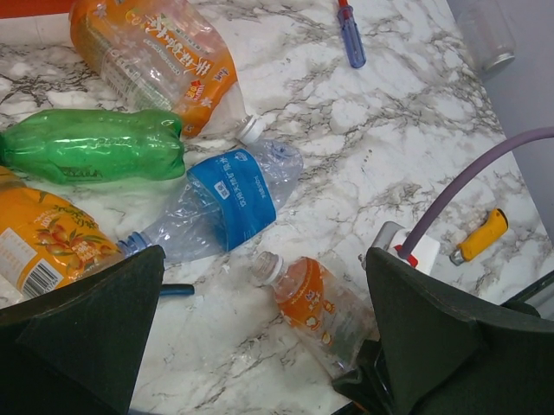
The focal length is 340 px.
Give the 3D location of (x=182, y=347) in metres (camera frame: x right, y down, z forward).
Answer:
(-0.087, 0.122, 0.301)

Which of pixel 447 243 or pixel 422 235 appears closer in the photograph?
pixel 422 235

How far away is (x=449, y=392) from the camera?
7.7cm

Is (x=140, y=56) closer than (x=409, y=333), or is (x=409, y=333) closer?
(x=409, y=333)

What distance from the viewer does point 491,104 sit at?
0.670 m

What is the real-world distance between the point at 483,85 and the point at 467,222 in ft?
1.123

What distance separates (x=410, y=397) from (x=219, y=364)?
24.7cm

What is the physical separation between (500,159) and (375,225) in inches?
14.22

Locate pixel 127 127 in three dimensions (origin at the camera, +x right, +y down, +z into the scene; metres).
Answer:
(-0.121, -0.067, 0.268)

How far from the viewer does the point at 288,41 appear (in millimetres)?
462

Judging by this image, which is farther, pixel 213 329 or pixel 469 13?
pixel 469 13

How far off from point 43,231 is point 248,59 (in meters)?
0.309

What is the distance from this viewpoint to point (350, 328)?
327mm

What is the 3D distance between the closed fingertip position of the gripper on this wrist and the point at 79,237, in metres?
0.156

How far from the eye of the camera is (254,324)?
336 millimetres

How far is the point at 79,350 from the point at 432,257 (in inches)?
8.90

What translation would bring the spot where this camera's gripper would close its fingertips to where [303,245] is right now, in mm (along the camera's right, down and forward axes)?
(33, 19, 237)

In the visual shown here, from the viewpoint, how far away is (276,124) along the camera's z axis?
1.361ft

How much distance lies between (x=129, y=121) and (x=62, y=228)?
9.7cm

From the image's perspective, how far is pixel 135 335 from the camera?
0.120 m

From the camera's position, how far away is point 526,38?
0.632 meters

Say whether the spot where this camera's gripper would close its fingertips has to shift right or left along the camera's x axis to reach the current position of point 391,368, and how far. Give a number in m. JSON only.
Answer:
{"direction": "right", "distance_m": 0.045}

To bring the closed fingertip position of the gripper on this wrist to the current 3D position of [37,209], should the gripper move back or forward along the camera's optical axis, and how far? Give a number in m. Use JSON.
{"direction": "forward", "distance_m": 0.081}

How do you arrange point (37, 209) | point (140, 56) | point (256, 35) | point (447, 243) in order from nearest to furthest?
point (37, 209), point (140, 56), point (256, 35), point (447, 243)

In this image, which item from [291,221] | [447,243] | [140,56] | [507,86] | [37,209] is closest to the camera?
[37,209]

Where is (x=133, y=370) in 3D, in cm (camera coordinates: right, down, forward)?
(-5.2, 5.6, 11.9)

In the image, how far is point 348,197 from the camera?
43.5cm
